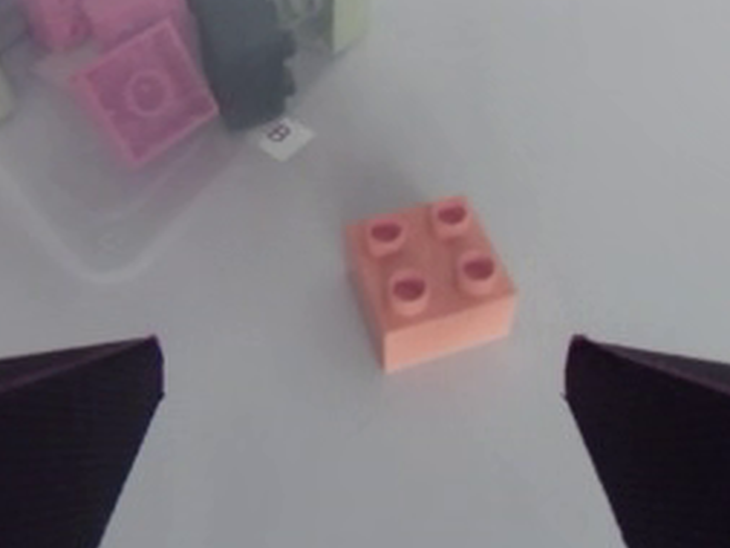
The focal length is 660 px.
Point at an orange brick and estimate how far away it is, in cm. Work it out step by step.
Location: (434, 286)
Edges: (409, 208), (454, 351)
Size in the image = √((454 − 409)² + (351 − 208)²) = 150 px
Actual size ≈ 3.6 cm
Distance from the camera = focal length × actual size / size in the image = 660 × 3.6 / 150 = 15.8 cm
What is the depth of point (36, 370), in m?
0.07
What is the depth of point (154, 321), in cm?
16.0
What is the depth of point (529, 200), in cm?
18.4
